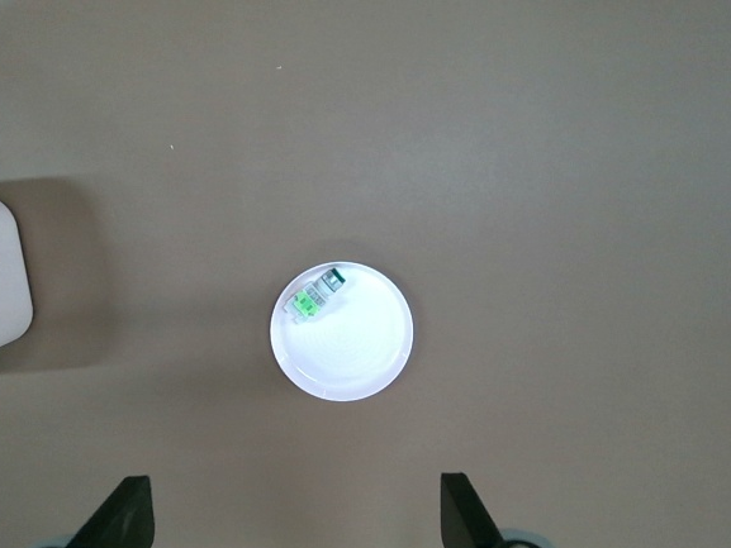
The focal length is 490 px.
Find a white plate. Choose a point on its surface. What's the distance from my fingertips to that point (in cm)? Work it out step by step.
Where the fingertips would meet: pixel (295, 484), depth ≈ 16.4 cm
White plate: pixel (343, 354), depth ≈ 65.5 cm
Ahead = object depth − fingertip depth = 65.5 − 16.4 = 49.1 cm
Right of the fingertips ≈ 3.2 cm
Down from the fingertips ≈ 0.6 cm
Distance = √(ahead² + right² + down²) = √(49.1² + 3.2² + 0.6²) = 49.2 cm
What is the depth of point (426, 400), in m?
0.66
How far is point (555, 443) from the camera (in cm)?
66.4
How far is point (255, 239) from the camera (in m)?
0.64
